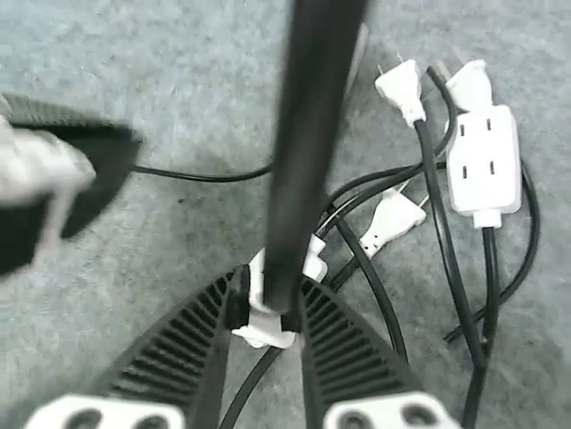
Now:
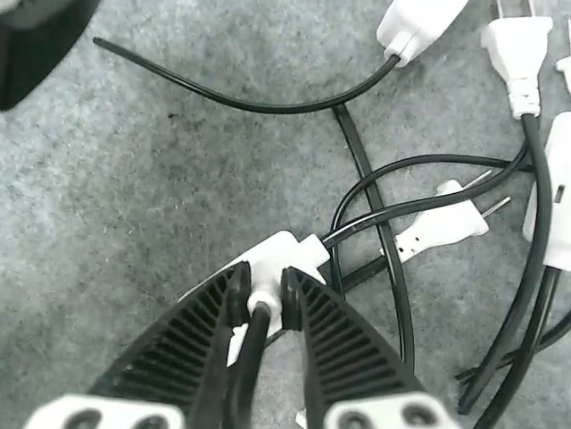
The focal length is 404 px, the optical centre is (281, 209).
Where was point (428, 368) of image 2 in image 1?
[419, 339]
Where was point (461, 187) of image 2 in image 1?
[397, 190]
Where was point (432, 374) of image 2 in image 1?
[424, 343]
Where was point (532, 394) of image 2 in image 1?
[518, 339]
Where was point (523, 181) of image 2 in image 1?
[440, 176]
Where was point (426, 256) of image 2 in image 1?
[388, 248]
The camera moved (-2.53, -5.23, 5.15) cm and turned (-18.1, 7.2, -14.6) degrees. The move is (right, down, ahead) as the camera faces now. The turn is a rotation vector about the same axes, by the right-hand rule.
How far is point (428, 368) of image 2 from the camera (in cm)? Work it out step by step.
Same point in image 1: (419, 339)
Lens distortion: small
Without the rotation = (419, 339) rotated by (18.1, -7.2, 14.6) degrees = (340, 228)
Parallax in y = 228 - 368 = -140 px
Pixels from centre = 228 - 209 = 19 px
Depth = (focal length * move down - pixels from centre * move ahead) / parallax = (404 * (-5.23) - 19 * 5.15) / (-140) = (-2112.92 - 97.85) / (-140) = -2210.77 / (-140) = 15.8 cm
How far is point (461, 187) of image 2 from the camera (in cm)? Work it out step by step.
Same point in image 1: (397, 190)
Lens distortion: small
Without the rotation = (397, 190) rotated by (18.1, -7.2, 14.6) degrees = (366, 85)
Parallax in y = 85 - 187 = -102 px
Pixels from centre = 85 - 209 = -124 px
Depth = (focal length * move down - pixels from centre * move ahead) / parallax = (404 * (-5.23) - (-124) * 5.15) / (-102) = (-2112.92 - (-638.6)) / (-102) = -1474.32 / (-102) = 14.5 cm
